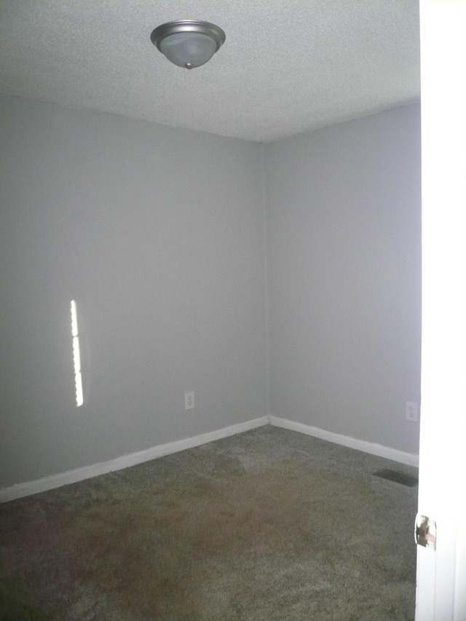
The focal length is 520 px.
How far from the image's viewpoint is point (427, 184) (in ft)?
2.74

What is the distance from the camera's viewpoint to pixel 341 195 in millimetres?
3666

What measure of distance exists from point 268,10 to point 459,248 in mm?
1560

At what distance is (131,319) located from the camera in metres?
3.44

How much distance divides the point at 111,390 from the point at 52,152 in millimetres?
1494

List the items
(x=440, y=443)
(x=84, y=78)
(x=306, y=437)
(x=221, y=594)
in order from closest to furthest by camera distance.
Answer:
(x=440, y=443)
(x=221, y=594)
(x=84, y=78)
(x=306, y=437)

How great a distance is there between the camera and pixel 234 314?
4.02 m

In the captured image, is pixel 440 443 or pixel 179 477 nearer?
pixel 440 443

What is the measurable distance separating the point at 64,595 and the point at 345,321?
2429mm

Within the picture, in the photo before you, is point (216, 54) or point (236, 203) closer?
point (216, 54)

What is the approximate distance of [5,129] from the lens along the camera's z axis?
2875 millimetres

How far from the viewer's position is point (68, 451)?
3186 millimetres

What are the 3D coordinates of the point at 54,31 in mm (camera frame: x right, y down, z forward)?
(-718, -1125, 2115)

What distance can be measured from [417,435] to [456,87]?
2.94 m

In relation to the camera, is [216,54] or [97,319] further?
[97,319]

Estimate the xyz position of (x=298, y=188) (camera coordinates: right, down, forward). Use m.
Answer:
(0.49, -0.92, 3.93)

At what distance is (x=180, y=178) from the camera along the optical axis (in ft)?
12.0

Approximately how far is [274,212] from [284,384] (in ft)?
4.46

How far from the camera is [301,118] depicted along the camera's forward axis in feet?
11.3

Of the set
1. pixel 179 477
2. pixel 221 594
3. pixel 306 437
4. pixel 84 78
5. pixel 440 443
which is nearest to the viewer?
pixel 440 443

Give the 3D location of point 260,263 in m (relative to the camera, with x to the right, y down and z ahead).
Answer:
(0.22, -0.38, 4.18)

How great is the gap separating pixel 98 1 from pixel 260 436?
302cm

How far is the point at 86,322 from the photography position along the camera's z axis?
3.23m
